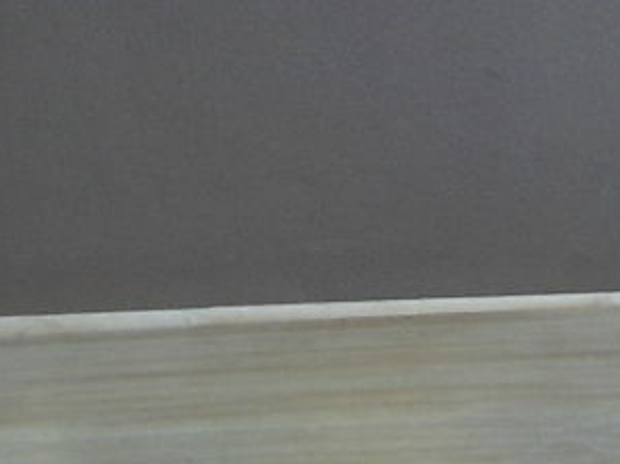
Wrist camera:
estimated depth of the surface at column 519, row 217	20.9 cm
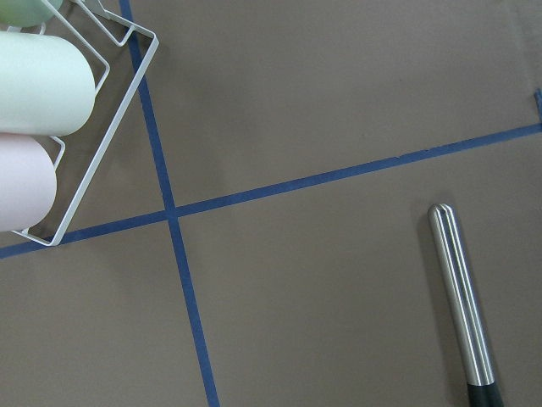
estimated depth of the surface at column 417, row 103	40.7 cm
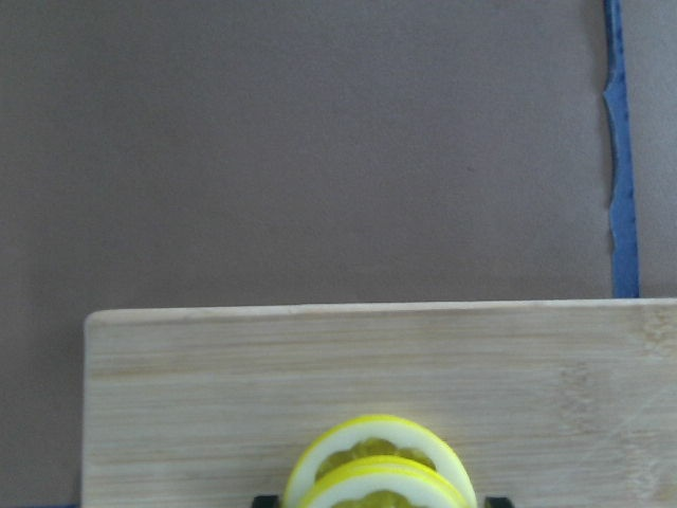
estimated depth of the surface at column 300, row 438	15.3 cm
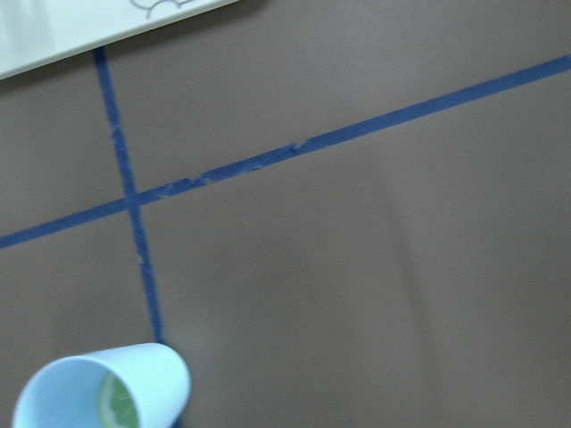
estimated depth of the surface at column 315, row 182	29.1 cm
